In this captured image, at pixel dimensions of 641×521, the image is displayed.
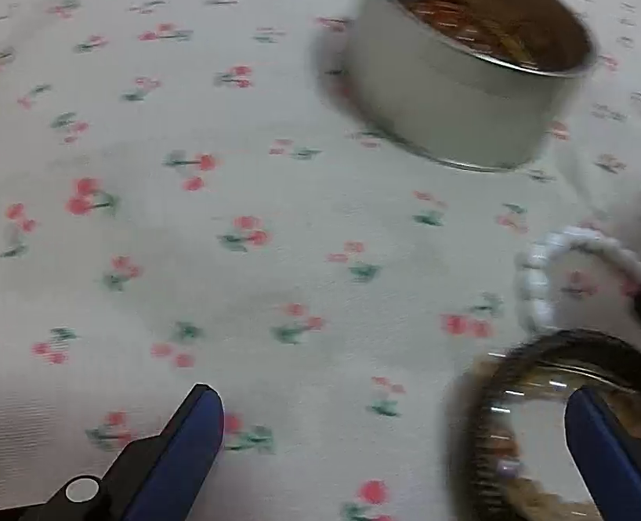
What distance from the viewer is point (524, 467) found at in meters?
0.117

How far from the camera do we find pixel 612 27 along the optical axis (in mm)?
237

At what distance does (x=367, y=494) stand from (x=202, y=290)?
0.070m

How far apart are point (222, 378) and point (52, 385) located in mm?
51

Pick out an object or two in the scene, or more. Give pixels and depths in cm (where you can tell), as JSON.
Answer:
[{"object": "round metal tin", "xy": [458, 95], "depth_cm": 14.8}, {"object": "white bead bracelet", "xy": [538, 273]}, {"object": "black ribbed bangle", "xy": [491, 477]}]

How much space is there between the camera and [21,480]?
3.90 inches

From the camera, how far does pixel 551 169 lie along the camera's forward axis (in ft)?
0.577

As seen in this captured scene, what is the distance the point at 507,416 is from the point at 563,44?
161 mm

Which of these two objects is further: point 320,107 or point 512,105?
point 320,107

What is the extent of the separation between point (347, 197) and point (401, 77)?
0.047 meters

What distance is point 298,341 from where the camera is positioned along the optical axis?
0.129 m

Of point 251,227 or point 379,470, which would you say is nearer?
point 379,470

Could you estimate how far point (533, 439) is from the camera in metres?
0.122

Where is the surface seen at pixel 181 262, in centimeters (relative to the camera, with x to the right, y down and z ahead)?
(-4.0, 0.1, 13.6)

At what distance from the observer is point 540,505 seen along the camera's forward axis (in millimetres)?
111

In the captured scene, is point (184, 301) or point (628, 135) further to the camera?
point (628, 135)

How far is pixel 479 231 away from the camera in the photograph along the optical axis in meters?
0.153

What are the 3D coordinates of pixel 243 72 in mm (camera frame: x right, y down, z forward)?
(-31, -70, 172)
